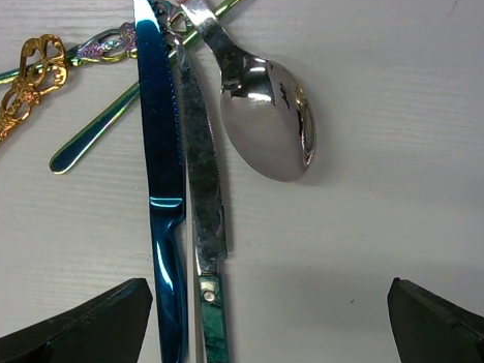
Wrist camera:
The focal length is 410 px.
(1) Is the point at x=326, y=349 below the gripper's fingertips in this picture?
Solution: yes
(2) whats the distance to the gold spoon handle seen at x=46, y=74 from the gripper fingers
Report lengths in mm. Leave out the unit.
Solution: 164
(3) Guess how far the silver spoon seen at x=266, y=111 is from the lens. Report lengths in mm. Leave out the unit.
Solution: 179
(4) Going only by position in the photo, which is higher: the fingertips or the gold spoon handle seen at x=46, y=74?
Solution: the gold spoon handle seen at x=46, y=74
